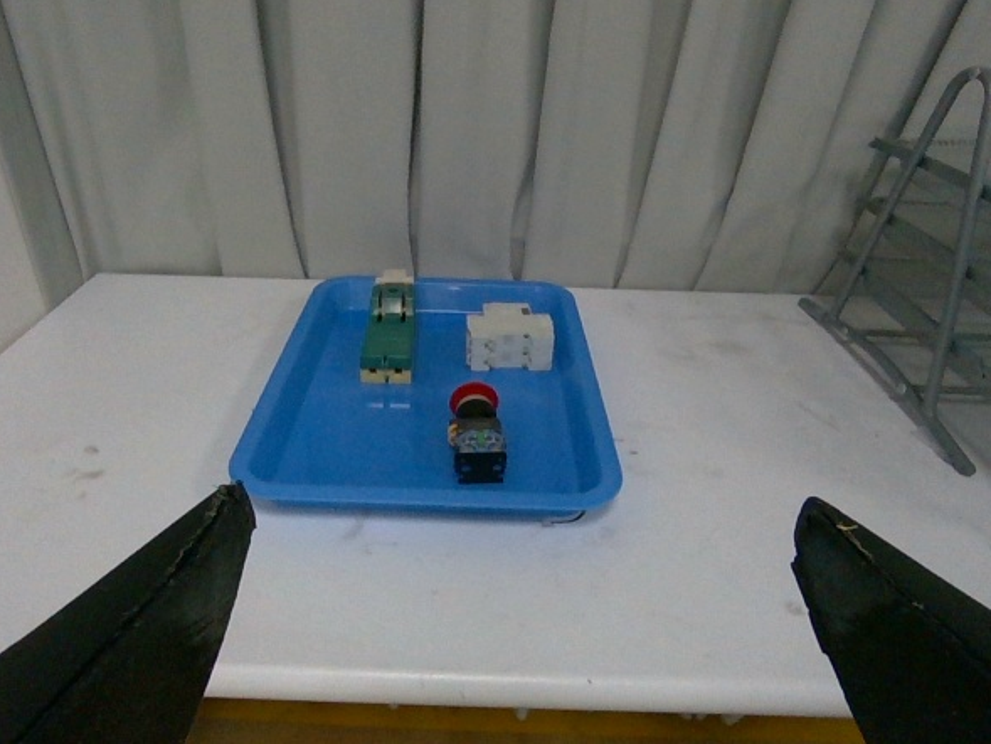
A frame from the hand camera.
- What's the fingertip-to-target distance if the target is the blue tray @ (333, 433) (inches)?
- Approx. 17.5 in.
